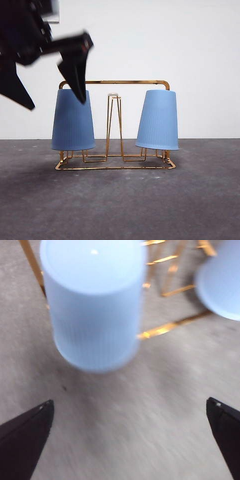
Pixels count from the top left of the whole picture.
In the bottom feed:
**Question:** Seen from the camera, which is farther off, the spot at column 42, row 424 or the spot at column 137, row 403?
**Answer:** The spot at column 137, row 403

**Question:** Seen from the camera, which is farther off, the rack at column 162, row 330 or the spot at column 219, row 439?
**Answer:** The rack at column 162, row 330

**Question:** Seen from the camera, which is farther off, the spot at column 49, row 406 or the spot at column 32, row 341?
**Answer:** The spot at column 32, row 341

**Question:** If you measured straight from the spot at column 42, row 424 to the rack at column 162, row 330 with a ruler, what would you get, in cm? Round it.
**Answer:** Approx. 20 cm

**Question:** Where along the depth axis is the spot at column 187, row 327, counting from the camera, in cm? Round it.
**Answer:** Approx. 28 cm

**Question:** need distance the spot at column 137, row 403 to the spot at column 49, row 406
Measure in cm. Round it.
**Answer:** Approx. 14 cm

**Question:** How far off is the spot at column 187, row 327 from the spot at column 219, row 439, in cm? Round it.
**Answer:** Approx. 19 cm

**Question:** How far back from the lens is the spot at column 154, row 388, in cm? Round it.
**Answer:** Approx. 26 cm

